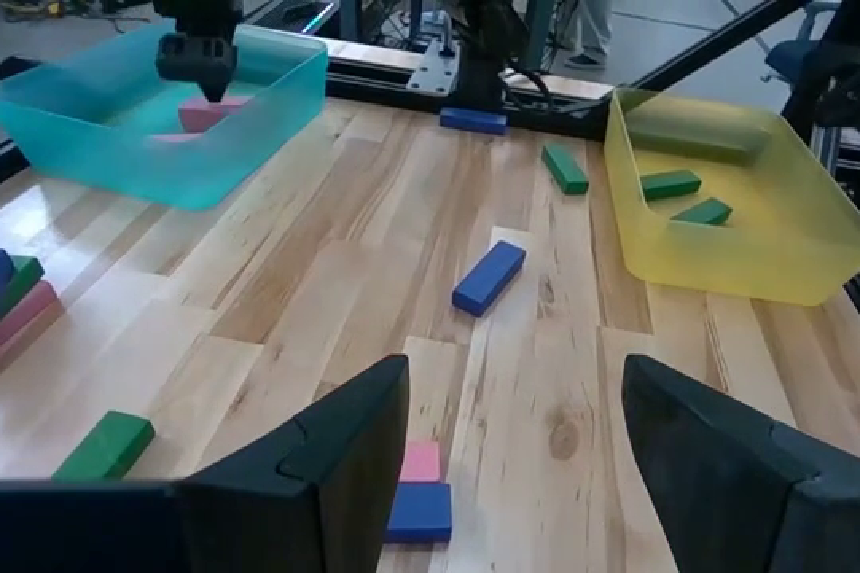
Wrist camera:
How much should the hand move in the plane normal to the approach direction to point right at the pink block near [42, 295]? Left by 29.1 cm, then down by 6.0 cm.
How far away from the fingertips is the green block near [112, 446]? 25.2 cm.
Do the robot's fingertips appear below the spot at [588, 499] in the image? No.
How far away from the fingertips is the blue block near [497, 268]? 28.8 cm.
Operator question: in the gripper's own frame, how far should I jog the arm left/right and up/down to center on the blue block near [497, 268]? Right by 0.6 cm, then down by 6.3 cm.
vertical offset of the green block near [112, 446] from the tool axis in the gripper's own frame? Down by 10.7 cm.
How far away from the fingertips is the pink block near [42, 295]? 36.5 cm.
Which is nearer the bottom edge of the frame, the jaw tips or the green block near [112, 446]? The green block near [112, 446].
